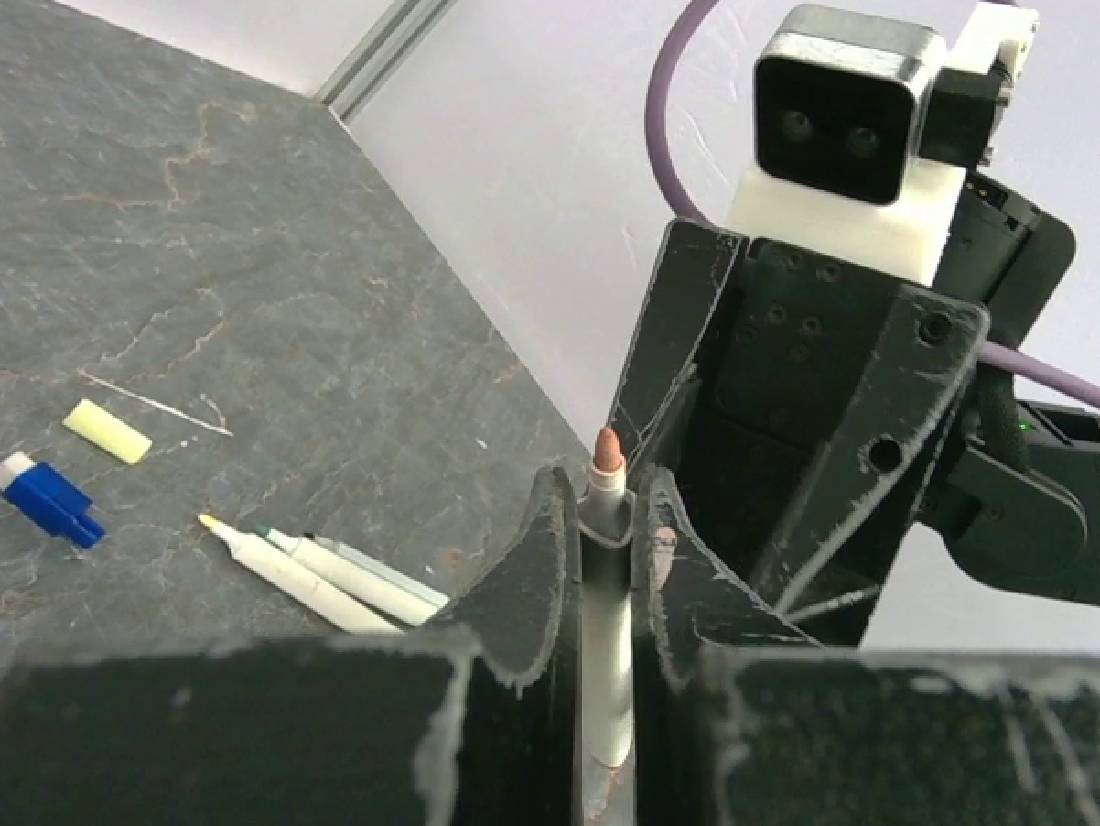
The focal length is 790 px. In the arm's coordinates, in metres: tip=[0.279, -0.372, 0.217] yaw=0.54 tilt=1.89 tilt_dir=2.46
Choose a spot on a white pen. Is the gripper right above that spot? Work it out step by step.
White pen: pixel (253, 552)
Going straight down, the gripper lands: below the image
Offset right in the image ≈ -0.021 m
Offset up in the image ≈ 0.148 m
Image right, in the arm's axes = (cos(yaw), sin(yaw)) = (cos(0.54), sin(0.54)) = (0.858, 0.514)
Image up, in the arm's axes = (-sin(yaw), cos(yaw)) = (-0.514, 0.858)
Move = offset right × image right + offset up × image up = -0.021 × (0.858, 0.514) + 0.148 × (-0.514, 0.858) = (-0.094, 0.116) m
Target = tip + move = (0.279, -0.372) + (-0.094, 0.116) = (0.185, -0.256) m
Length of the move = √((-0.094)² + 0.116²) = 0.149 m
Lined up (within 0.02 m)? 0.149 ≥ 0.02, so no
